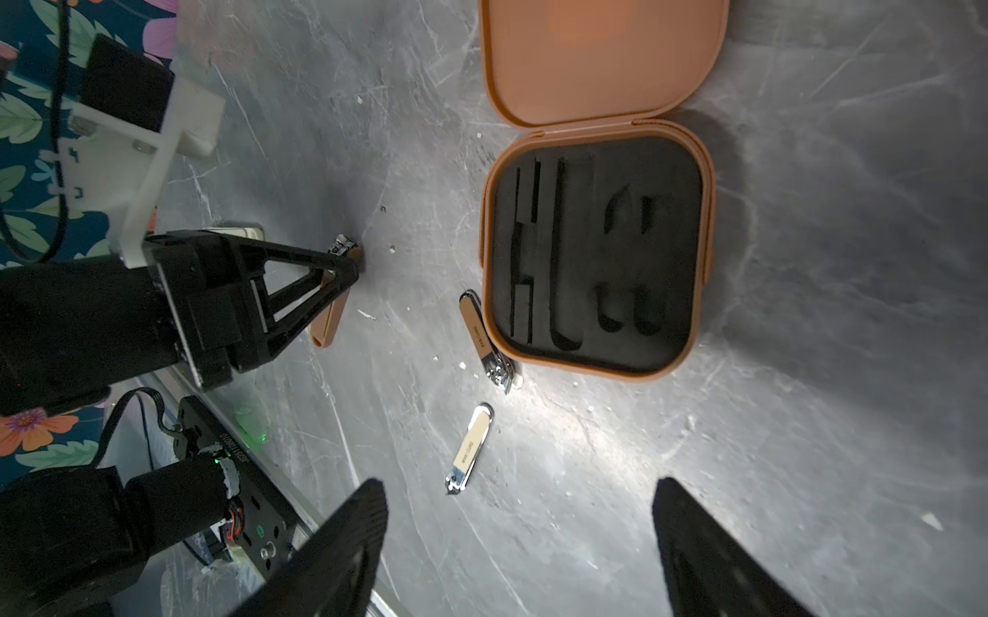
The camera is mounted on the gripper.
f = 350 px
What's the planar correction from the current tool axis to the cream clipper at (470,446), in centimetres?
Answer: 2.0 centimetres left, 7.9 centimetres down
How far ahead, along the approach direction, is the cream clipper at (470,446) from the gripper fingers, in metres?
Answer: 0.091 metres
